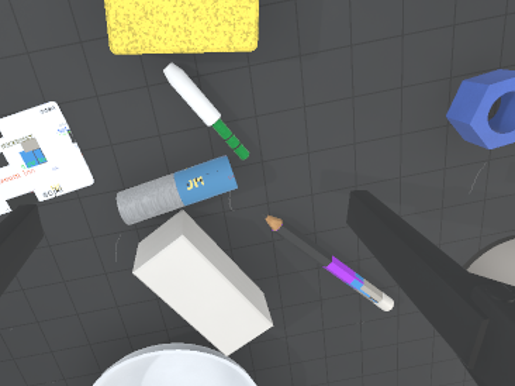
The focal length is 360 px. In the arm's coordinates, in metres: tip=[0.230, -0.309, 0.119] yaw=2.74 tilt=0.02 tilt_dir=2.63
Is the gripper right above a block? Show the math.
Block: pixel (201, 283)
Going straight down, the gripper lands at: (190, 137)
Gap right in the image ≈ 0.001 m
Gap up in the image ≈ -0.080 m
Image right, in the arm's axes = (cos(yaw), sin(yaw)) = (cos(2.74), sin(2.74)) = (-0.920, 0.391)
Image up, in the arm's axes = (-sin(yaw), cos(yaw)) = (-0.391, -0.920)
Move = gap right × image right + gap up × image up = 0.001 × (-0.920, 0.391) + (-0.080) × (-0.391, -0.920) = (0.030, 0.074) m
Goal = tip + move = (0.230, -0.309) + (0.030, 0.074) = (0.260, -0.235) m
Distance to move = √(0.030² + 0.074²) = 0.080 m
Lined up (within 0.02 m)? 0.080 ≥ 0.02, so no
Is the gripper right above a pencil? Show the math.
Pencil: pixel (329, 262)
Going straight down, the gripper lands at: (190, 137)
Gap right in the image ≈ 0.089 m
Gap up in the image ≈ -0.089 m
Image right, in the arm's axes = (cos(yaw), sin(yaw)) = (cos(2.74), sin(2.74)) = (-0.920, 0.391)
Image up, in the arm's axes = (-sin(yaw), cos(yaw)) = (-0.391, -0.920)
Move = gap right × image right + gap up × image up = 0.089 × (-0.920, 0.391) + (-0.089) × (-0.391, -0.920) = (-0.047, 0.117) m
Goal = tip + move = (0.230, -0.309) + (-0.047, 0.117) = (0.183, -0.192) m
Distance to move = √((-0.047)² + 0.117²) = 0.126 m
Lined up (within 0.02 m)? 0.126 ≥ 0.02, so no
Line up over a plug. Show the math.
Plug: pixel (203, 107)
Going straight down, the gripper lands at: (190, 137)
Gap right in the image ≈ 0.007 m
Gap up in the image ≈ 0.019 m
Image right, in the arm's axes = (cos(yaw), sin(yaw)) = (cos(2.74), sin(2.74)) = (-0.920, 0.391)
Image up, in the arm's axes = (-sin(yaw), cos(yaw)) = (-0.391, -0.920)
Move = gap right × image right + gap up × image up = 0.007 × (-0.920, 0.391) + 0.019 × (-0.391, -0.920) = (-0.014, -0.015) m
Goal = tip + move = (0.230, -0.309) + (-0.014, -0.015) = (0.216, -0.324) m
Distance to move = √((-0.014)² + (-0.015)²) = 0.021 m
Lined up already (within 0.02 m)? 0.021 ≥ 0.02, so no
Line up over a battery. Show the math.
Battery: pixel (176, 190)
Going straight down, the gripper lands at: (190, 137)
Gap right in the image ≈ -0.011 m
Gap up in the image ≈ -0.025 m
Image right, in the arm's axes = (cos(yaw), sin(yaw)) = (cos(2.74), sin(2.74)) = (-0.920, 0.391)
Image up, in the arm's axes = (-sin(yaw), cos(yaw)) = (-0.391, -0.920)
Move = gap right × image right + gap up × image up = -0.011 × (-0.920, 0.391) + (-0.025) × (-0.391, -0.920) = (0.020, 0.019) m
Goal = tip + move = (0.230, -0.309) + (0.020, 0.019) = (0.250, -0.290) m
Distance to move = √(0.020² + 0.019²) = 0.028 m
Lined up already (within 0.02 m)? 0.028 ≥ 0.02, so no
